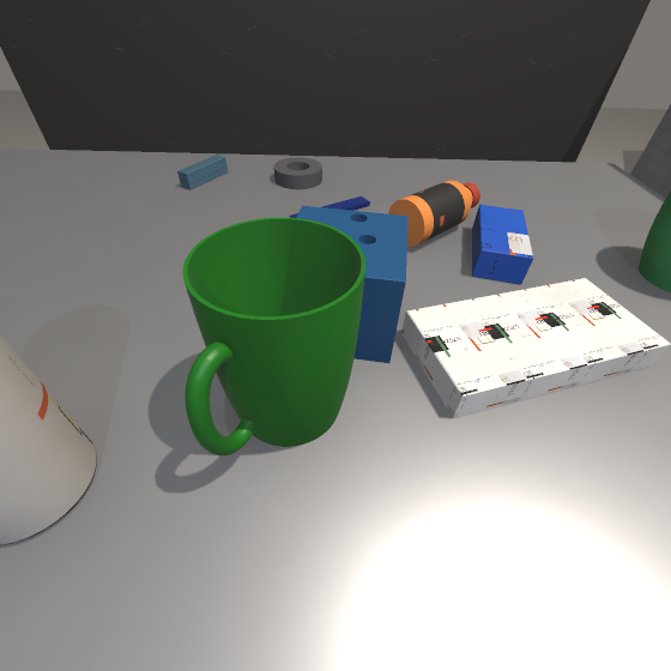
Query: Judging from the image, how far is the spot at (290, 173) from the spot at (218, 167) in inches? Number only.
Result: 4.3
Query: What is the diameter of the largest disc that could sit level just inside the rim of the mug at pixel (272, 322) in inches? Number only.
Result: 3.2
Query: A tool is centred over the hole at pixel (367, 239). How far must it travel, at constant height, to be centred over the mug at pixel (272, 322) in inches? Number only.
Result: 4.0
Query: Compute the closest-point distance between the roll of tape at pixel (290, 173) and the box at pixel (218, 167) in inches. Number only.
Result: 2.8
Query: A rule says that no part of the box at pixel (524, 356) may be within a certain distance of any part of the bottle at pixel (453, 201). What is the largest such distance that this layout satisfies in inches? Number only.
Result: 4.2
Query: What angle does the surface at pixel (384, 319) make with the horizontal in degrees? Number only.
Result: 90
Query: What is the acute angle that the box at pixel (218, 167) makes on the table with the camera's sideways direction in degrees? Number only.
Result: 60
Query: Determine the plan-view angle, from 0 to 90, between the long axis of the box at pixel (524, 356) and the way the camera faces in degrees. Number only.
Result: 72
